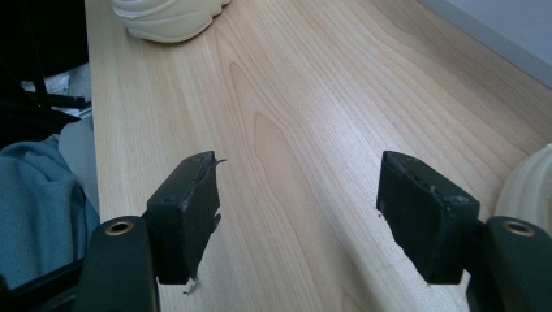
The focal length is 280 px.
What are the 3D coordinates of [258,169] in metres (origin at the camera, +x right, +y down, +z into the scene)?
(-0.011, 0.009, 0.183)

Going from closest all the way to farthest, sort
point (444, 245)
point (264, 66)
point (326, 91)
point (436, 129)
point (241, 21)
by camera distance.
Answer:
point (444, 245)
point (436, 129)
point (326, 91)
point (264, 66)
point (241, 21)

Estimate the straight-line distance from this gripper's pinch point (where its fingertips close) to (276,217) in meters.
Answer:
0.062

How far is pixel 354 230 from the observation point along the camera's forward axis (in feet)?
0.505

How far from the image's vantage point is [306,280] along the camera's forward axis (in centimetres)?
14.7

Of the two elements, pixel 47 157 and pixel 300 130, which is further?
pixel 47 157

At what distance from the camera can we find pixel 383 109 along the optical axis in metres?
0.185

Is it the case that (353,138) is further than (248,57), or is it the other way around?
(248,57)

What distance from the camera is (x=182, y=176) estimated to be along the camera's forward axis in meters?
0.082

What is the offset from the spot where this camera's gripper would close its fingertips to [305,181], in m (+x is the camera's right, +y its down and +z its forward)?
(0.009, 0.009, 0.061)

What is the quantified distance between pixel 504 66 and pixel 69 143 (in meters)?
0.324

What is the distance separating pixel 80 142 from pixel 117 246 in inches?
8.47

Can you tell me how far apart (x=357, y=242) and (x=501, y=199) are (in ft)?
0.242

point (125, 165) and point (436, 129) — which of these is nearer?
point (436, 129)

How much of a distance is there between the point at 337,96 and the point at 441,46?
0.084m

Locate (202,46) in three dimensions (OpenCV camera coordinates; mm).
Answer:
(-65, -97, 251)

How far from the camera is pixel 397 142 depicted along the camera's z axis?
17.3cm

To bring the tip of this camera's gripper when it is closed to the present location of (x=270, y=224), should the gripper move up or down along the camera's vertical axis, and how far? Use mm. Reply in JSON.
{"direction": "down", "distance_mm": 33}

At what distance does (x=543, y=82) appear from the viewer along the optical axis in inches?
6.74

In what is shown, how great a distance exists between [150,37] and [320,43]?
15.0cm

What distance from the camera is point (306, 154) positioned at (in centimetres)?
18.1

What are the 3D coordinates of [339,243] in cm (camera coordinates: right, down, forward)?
(3.4, 4.8, 15.3)

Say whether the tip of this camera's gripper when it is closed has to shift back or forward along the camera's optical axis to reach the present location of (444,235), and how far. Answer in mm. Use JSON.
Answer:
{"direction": "back", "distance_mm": 43}

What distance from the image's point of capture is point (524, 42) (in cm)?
17.6

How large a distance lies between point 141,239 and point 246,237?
107 mm

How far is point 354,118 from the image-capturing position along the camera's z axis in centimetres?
18.6

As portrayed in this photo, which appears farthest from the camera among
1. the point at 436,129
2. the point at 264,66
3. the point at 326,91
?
the point at 264,66
